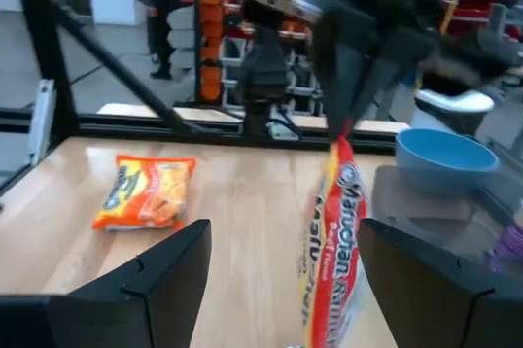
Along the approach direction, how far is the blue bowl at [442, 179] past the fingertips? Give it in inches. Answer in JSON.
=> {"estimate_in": 13.0}
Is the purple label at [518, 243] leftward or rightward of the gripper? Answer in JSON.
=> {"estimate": "right"}
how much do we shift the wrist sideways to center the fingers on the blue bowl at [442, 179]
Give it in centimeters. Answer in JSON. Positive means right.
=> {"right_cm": 26.5}
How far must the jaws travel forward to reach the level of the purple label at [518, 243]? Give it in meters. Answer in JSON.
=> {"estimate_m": 0.196}
